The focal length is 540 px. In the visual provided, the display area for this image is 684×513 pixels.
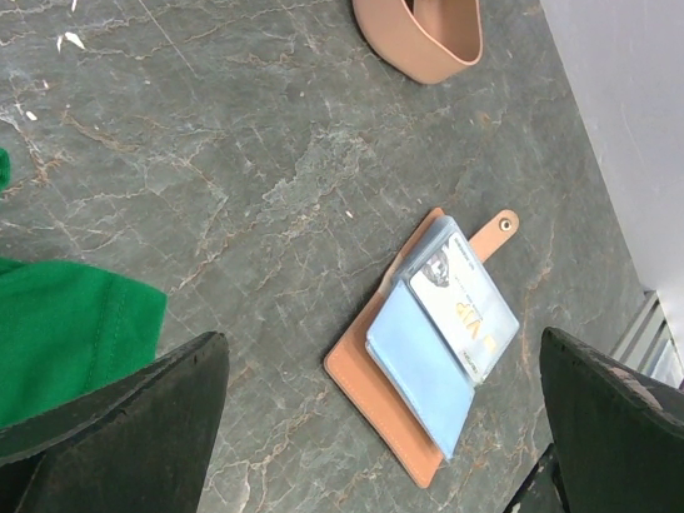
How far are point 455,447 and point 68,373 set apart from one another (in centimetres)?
23.4

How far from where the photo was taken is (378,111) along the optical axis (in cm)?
36.9

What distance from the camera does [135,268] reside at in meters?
0.23

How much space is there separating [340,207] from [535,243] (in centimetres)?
24.0

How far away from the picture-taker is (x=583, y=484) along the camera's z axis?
11.0cm

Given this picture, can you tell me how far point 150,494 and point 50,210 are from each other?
0.486ft

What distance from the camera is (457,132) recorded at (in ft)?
1.43

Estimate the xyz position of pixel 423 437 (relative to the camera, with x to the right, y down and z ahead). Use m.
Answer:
(0.048, 0.105, 0.309)

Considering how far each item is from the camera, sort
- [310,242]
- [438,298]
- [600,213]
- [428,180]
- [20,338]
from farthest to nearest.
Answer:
[600,213]
[428,180]
[438,298]
[310,242]
[20,338]

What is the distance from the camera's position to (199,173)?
0.861 ft

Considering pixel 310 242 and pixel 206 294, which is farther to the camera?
pixel 310 242

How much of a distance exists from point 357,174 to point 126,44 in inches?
5.61

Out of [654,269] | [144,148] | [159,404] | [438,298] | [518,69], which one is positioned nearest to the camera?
[159,404]

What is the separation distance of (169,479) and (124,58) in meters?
0.20

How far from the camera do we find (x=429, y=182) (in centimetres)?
39.1

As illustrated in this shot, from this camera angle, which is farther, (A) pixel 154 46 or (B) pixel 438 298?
(B) pixel 438 298

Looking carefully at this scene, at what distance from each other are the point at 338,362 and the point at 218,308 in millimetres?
71

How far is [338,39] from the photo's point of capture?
0.36 m

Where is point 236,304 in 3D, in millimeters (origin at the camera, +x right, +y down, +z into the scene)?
(-48, 23, 257)

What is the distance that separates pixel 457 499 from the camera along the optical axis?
32.5 centimetres

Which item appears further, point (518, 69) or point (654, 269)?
point (654, 269)

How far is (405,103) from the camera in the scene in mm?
394

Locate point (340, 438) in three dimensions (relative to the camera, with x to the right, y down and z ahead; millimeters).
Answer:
(0, 94, 278)
